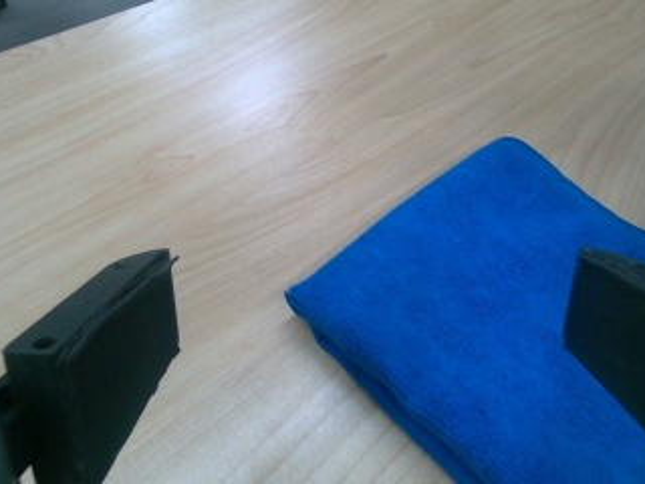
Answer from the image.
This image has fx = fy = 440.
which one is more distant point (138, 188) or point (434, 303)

point (138, 188)

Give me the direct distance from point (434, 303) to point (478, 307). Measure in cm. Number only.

2.1

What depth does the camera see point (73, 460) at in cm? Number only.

6.1

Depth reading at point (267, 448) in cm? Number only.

16.6

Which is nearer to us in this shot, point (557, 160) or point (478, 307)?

point (478, 307)

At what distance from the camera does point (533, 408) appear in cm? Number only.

16.4

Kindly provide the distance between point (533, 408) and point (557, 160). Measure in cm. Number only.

16.6

